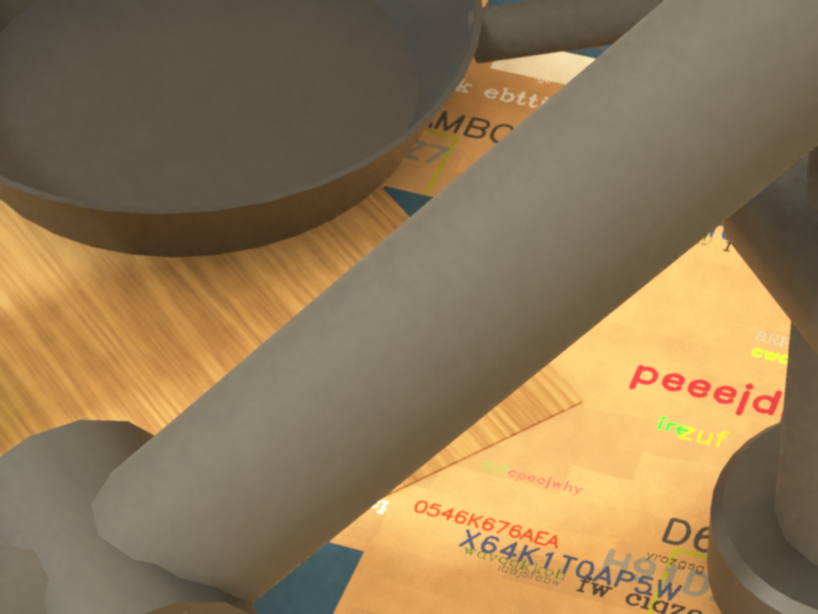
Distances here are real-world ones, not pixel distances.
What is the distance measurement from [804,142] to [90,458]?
25.9cm

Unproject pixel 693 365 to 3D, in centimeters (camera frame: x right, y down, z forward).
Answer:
(10.7, 2.2, 114.2)

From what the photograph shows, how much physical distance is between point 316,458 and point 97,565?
0.081m

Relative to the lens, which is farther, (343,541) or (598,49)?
(598,49)

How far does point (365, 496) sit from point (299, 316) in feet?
0.194

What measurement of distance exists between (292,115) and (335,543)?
0.750 feet

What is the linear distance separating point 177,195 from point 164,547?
289 millimetres

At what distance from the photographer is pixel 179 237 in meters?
1.168

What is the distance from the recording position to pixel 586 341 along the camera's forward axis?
45.39 inches

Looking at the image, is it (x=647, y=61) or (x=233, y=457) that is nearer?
(x=647, y=61)

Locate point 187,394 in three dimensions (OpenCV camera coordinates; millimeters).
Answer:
(-83, 33, 1136)

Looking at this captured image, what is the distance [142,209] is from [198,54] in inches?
5.78

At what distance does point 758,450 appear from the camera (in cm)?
106.1

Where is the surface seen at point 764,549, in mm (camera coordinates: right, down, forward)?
(120, 82, 1029)

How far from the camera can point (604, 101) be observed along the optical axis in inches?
34.64

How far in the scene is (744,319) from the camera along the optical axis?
3.804ft

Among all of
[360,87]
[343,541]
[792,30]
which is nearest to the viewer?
[792,30]

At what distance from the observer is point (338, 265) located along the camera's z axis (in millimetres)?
1184

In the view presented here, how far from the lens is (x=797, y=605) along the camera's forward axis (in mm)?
1012

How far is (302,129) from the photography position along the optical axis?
1.237 metres

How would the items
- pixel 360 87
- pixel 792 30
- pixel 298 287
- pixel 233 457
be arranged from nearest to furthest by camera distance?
pixel 792 30 → pixel 233 457 → pixel 298 287 → pixel 360 87

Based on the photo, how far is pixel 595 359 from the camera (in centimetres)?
114.6

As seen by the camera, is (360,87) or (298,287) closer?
(298,287)
